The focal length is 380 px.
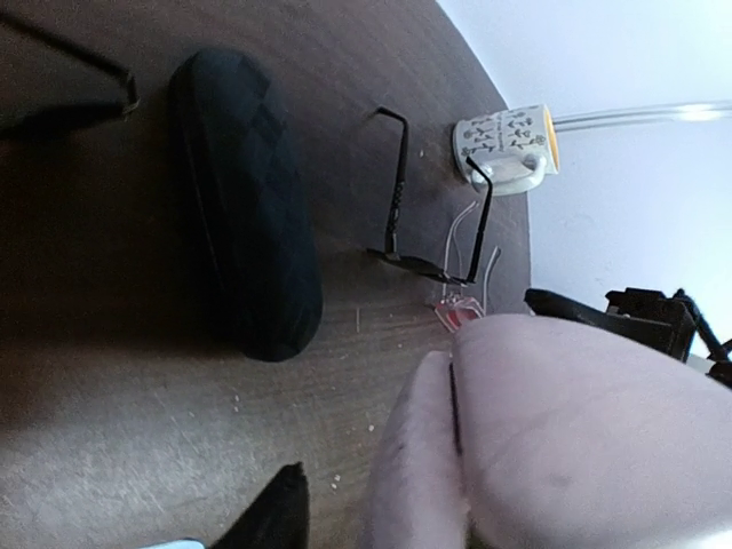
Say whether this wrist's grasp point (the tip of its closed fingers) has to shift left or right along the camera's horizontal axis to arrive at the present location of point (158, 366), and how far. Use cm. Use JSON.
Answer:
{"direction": "left", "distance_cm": 10.1}

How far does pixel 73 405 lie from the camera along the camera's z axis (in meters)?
0.119

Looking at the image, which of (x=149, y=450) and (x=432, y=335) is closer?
(x=149, y=450)

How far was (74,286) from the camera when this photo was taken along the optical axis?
0.407 feet

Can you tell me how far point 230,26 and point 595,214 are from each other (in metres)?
0.833

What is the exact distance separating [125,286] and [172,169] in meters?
0.060

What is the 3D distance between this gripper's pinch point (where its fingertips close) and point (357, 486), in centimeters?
20.8

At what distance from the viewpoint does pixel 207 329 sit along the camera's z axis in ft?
0.586

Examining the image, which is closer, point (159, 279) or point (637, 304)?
point (159, 279)

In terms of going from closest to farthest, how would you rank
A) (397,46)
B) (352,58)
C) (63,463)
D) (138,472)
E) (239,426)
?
(63,463) → (138,472) → (239,426) → (352,58) → (397,46)

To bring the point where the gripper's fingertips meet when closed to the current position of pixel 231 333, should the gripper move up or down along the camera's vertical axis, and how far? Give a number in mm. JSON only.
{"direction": "up", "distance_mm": 31}

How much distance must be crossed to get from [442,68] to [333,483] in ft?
1.568

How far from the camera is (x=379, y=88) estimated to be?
316 mm

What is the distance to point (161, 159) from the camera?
0.157 metres

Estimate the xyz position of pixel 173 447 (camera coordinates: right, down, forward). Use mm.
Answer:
(-97, 78, 157)

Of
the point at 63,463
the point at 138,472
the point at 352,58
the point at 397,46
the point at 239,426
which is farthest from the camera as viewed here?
the point at 397,46

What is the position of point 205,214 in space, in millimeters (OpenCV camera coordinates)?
(-73, -31, 153)

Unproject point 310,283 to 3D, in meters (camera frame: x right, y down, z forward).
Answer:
(-0.033, -0.002, 0.196)

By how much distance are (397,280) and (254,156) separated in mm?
193

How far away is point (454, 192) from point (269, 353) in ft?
1.102

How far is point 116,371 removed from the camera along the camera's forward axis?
0.451ft

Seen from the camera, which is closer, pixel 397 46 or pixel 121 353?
pixel 121 353

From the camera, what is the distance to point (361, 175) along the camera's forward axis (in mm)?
291

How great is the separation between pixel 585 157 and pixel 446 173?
23.01 inches

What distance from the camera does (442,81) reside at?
0.438 meters

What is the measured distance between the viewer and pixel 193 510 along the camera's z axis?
0.160 metres

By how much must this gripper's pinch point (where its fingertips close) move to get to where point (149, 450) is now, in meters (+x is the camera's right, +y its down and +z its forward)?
(-0.106, 0.023, 0.053)
